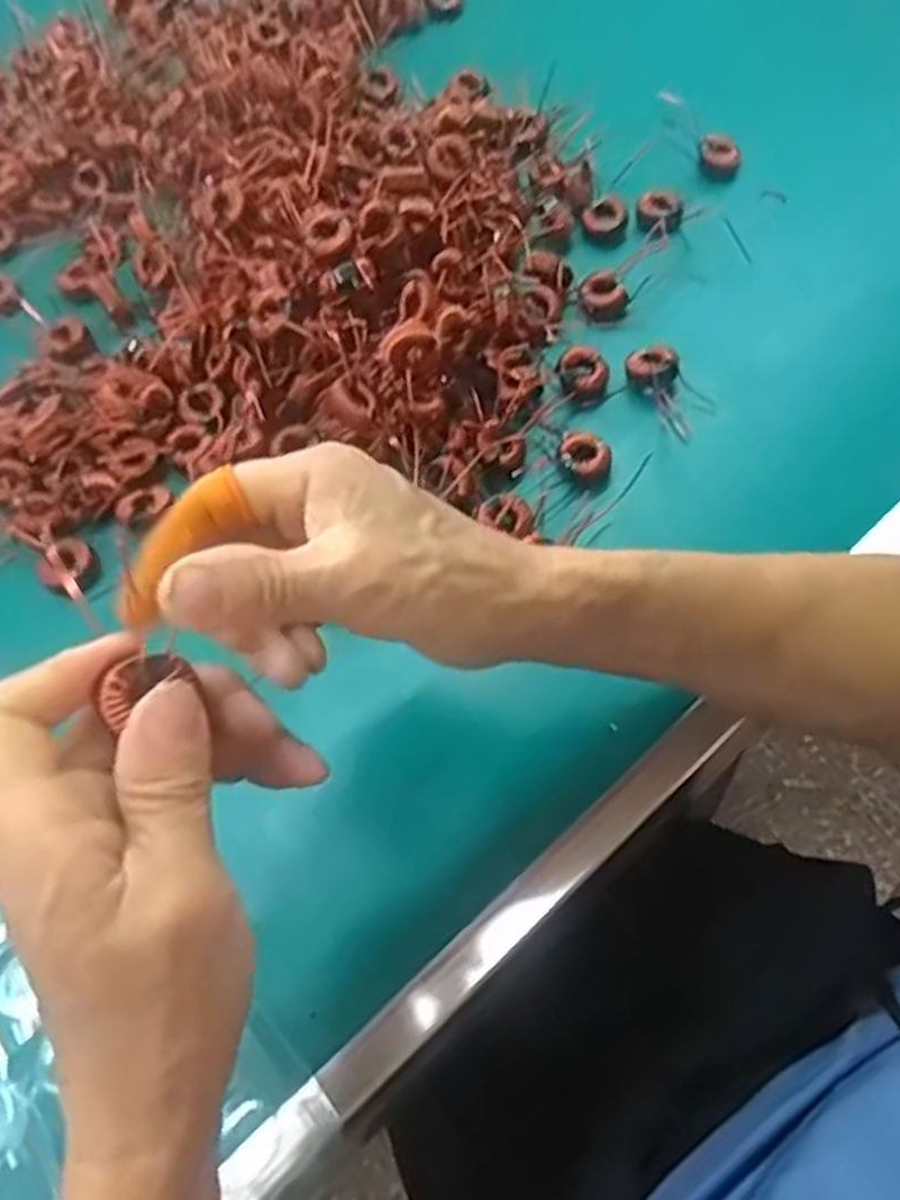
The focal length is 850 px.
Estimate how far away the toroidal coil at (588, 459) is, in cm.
43.0
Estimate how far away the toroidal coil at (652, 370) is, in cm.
45.2
